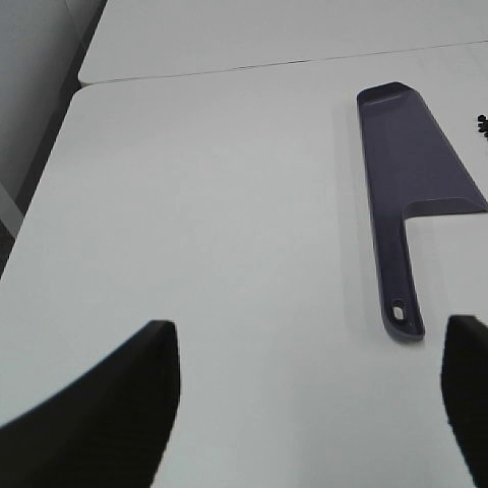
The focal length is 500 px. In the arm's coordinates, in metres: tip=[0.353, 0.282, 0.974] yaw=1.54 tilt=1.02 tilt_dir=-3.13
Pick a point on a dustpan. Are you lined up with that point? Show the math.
Dustpan: pixel (412, 173)
Where the gripper would land, going straight down: below the picture
Offset right in the picture ~ 0.093 m
Offset up in the picture ~ 0.291 m
Picture right, in the arm's axes = (cos(yaw), sin(yaw)) = (cos(1.54), sin(1.54)) = (0.031, 1.000)
Picture up, in the arm's axes = (-sin(yaw), cos(yaw)) = (-1.000, 0.031)
Move = offset right * picture right + offset up * picture up = 0.093 * (0.031, 1.000) + 0.291 * (-1.000, 0.031) = (-0.288, 0.102) m
New position = tip + move = (0.353, 0.282) + (-0.288, 0.102) = (0.065, 0.384) m
Distance to move = sqrt((-0.288)**2 + 0.102**2) = 0.306 m
Lined up (within 0.02 m)? 0.306 >= 0.02, so no
